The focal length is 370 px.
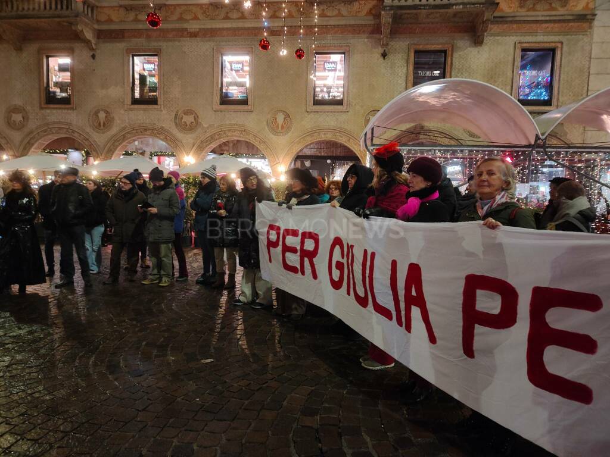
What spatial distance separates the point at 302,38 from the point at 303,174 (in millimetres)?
11515

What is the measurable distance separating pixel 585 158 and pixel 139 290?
26.1 ft

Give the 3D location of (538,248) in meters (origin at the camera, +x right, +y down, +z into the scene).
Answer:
(1.26, 0.11, 2.00)

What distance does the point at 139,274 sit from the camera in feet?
24.8

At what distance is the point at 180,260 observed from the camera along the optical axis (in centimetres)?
692

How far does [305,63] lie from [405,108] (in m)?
8.64

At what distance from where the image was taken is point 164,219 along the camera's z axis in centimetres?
645

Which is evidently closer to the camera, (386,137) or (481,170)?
(481,170)

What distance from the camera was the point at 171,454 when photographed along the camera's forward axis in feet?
7.70

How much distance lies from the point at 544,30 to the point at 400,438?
16.1 m

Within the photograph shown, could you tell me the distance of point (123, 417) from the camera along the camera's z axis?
8.95 ft

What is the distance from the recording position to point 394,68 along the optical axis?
14.3 m

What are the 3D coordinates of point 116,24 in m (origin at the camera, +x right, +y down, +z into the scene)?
(-7.76, -8.39, 15.27)

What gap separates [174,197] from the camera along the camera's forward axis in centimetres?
650

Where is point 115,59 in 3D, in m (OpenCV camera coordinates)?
(-7.90, -7.06, 15.45)

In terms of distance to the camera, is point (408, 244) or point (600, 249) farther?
point (408, 244)

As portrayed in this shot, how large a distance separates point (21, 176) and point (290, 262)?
4.81 m

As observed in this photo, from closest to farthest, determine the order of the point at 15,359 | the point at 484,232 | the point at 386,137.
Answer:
the point at 484,232, the point at 15,359, the point at 386,137

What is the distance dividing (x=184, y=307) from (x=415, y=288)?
12.1ft

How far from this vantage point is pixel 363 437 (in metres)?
2.52

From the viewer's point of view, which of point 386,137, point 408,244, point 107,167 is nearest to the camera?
point 408,244

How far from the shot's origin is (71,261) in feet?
21.1
